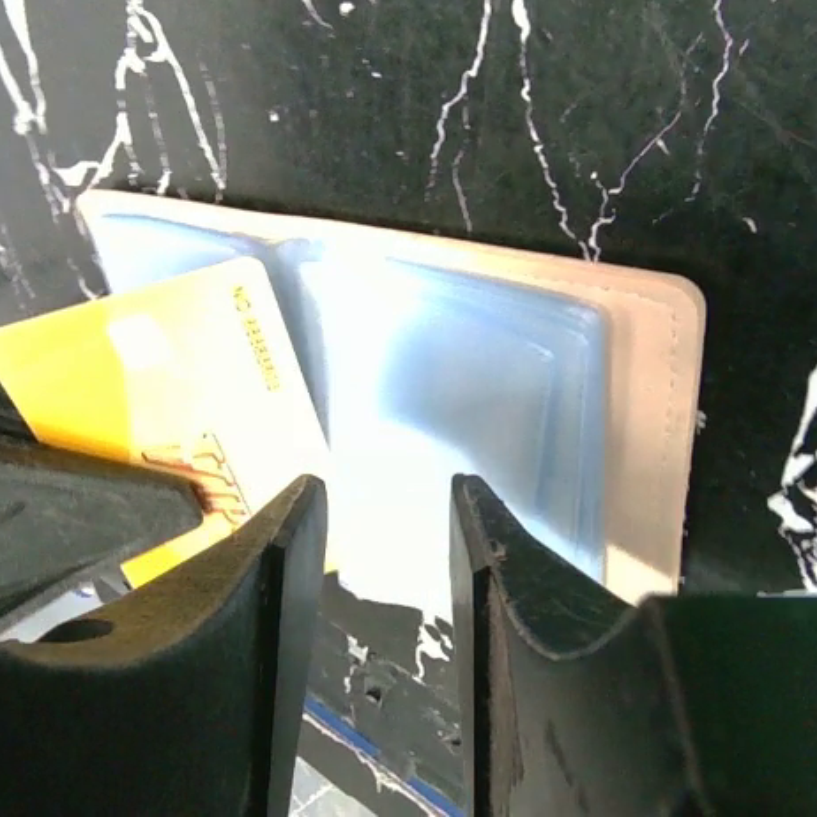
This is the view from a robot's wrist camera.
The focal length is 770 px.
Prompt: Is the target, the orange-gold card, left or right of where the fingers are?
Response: left

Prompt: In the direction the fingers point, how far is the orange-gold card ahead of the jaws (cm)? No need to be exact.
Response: 2 cm

